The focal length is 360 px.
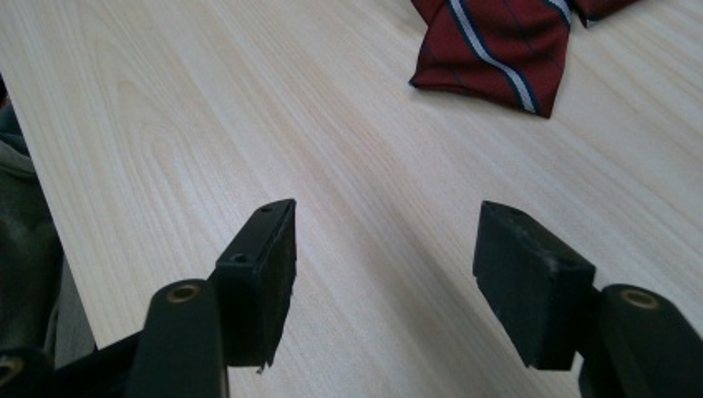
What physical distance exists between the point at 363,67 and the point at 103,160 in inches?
5.97

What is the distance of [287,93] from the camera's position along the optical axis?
183 mm

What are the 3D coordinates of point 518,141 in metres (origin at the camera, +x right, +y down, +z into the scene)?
(0.070, -0.024, 0.150)

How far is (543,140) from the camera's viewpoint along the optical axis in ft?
0.485

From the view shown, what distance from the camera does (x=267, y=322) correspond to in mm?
73

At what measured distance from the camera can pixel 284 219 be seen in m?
0.090

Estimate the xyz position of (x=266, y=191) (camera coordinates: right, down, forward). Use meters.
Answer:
(-0.040, -0.003, 0.170)

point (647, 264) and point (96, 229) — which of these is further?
point (96, 229)

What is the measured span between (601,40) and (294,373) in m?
0.190

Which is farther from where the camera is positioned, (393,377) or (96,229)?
(96,229)

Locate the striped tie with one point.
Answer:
(499,63)

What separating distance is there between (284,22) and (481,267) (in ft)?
0.549

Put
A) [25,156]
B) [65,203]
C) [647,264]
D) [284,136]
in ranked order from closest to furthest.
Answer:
[647,264]
[284,136]
[65,203]
[25,156]

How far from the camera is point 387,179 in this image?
0.520 ft

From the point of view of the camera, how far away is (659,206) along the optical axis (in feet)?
0.433

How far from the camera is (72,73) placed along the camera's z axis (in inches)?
8.81

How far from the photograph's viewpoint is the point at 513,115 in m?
0.153

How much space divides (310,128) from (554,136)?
0.350 ft
